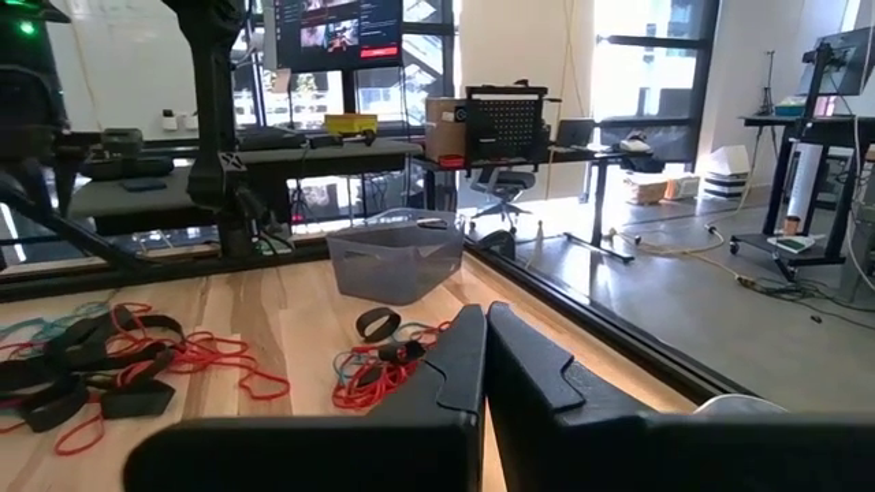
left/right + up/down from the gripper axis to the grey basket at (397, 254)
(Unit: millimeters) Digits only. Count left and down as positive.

(72, 144)

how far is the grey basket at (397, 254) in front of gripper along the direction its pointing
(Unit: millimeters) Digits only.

414

